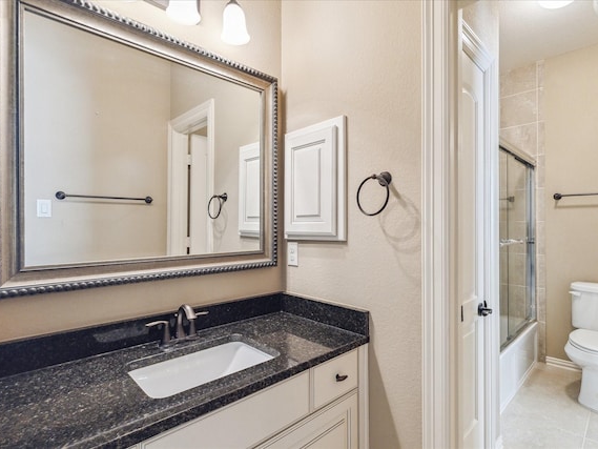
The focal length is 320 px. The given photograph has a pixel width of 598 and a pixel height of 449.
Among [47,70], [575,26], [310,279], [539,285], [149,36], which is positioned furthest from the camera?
[539,285]

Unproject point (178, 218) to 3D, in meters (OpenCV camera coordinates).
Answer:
(-0.50, -0.03, 1.35)

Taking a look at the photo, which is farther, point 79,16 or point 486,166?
point 486,166

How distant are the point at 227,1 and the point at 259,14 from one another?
19cm

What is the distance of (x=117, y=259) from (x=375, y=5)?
1.39 meters

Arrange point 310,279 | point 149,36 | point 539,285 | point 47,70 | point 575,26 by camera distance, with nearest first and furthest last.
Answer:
point 47,70
point 149,36
point 310,279
point 575,26
point 539,285

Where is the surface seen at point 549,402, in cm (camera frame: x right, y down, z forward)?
(177, 126, 225)

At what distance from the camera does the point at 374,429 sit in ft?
4.23

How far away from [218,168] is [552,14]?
2.51m

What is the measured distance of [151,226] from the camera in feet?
4.21

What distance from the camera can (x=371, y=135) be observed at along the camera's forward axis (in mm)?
1295

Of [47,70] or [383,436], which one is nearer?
[47,70]

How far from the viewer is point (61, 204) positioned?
1.08 meters

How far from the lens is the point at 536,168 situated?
2828mm

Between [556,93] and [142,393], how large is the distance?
358cm

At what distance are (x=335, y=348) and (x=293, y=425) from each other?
278 millimetres

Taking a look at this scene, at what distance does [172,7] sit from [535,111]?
3043 mm

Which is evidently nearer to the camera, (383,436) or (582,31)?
(383,436)

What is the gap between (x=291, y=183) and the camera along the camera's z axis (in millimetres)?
1595

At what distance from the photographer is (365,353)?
4.23ft

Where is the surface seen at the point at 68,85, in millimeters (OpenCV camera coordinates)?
(-769, -464, 1098)

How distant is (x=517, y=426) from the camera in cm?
200

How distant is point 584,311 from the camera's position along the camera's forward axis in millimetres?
2478
